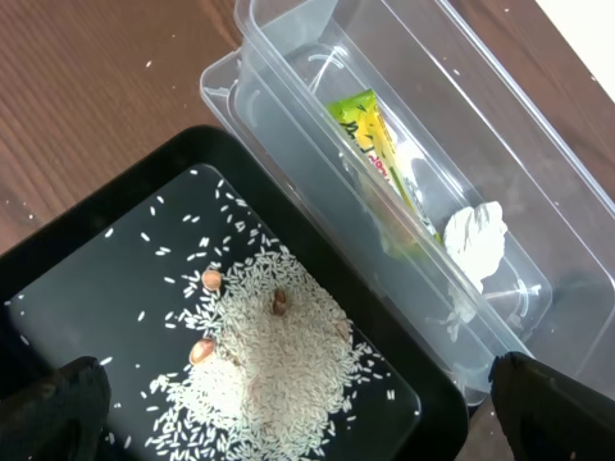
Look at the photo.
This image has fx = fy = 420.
**Question:** Relative to my fingertips, how far to the side is the black tray at <78, 293>? Round it.
**Answer:** Left by 14 cm

**Question:** Estimate how far from the lens the black tray at <78, 293> is. Round it.
**Answer:** 26 cm

